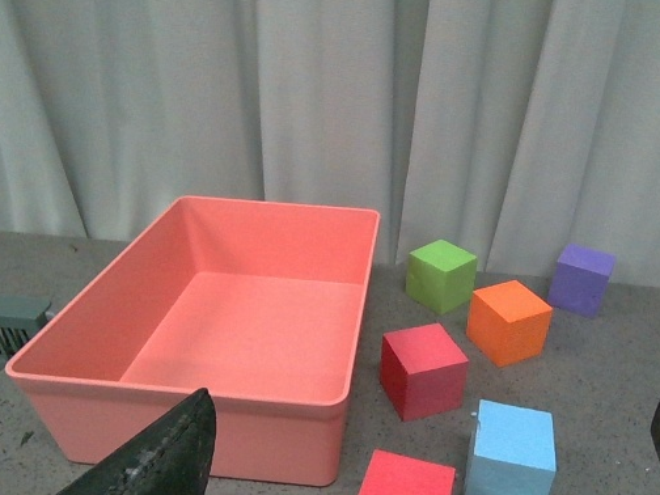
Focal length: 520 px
Q: Told to pick the object farther right in the photo, which should the robot choose: the red cube seen at <424, 364> or the purple cube seen at <584, 270>?
A: The purple cube
Q: If someone viewed this photo upside down, would the red cube seen at <424, 364> look lower than the green cube seen at <441, 267> to them?
A: No
Q: If the arms must not cross, with one working from the image's left and the other from its right, which object goes to the left arm, the purple cube seen at <584, 270> or the red cube seen at <424, 364>?
A: The red cube
